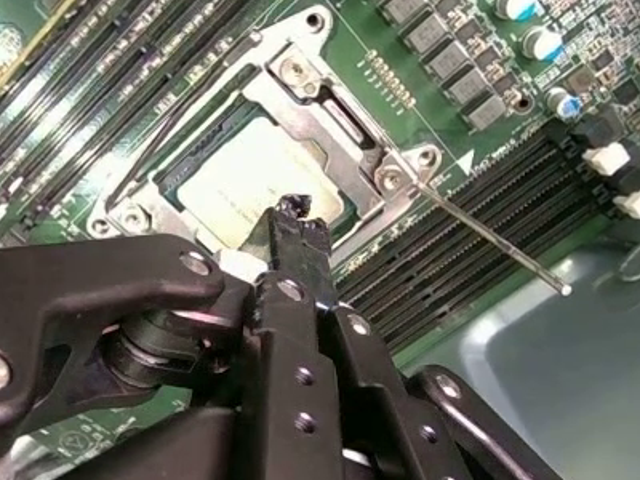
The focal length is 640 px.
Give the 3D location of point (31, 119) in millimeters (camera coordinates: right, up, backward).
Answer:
(-88, 37, -186)

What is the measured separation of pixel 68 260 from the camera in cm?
9.4

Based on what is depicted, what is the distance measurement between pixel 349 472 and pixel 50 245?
2.25 inches

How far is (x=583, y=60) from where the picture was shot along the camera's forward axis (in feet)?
0.665

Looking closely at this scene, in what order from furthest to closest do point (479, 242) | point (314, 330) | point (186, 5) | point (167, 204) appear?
point (479, 242) > point (167, 204) > point (186, 5) > point (314, 330)

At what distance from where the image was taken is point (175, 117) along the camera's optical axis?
0.193m

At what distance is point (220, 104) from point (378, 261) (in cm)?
7.6

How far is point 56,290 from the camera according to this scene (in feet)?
0.283

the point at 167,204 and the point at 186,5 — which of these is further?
the point at 167,204

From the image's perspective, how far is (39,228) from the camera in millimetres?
206

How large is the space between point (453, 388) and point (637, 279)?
0.117 metres

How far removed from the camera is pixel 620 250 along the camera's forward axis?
22.5 centimetres

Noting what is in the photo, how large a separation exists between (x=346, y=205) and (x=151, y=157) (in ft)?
0.212

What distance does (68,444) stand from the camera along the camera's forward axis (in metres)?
0.249

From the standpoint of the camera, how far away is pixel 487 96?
0.198 meters

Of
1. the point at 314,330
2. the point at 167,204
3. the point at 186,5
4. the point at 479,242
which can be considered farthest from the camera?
the point at 479,242

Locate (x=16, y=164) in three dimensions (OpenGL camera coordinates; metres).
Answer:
(-0.095, 0.024, -0.190)

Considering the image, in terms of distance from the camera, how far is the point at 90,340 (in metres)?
0.096

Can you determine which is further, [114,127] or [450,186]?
[450,186]

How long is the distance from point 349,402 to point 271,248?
0.060 meters

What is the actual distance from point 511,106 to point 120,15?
4.73 inches

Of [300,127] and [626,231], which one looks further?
[626,231]

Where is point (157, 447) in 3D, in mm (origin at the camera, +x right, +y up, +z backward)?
(-20, -26, -75)
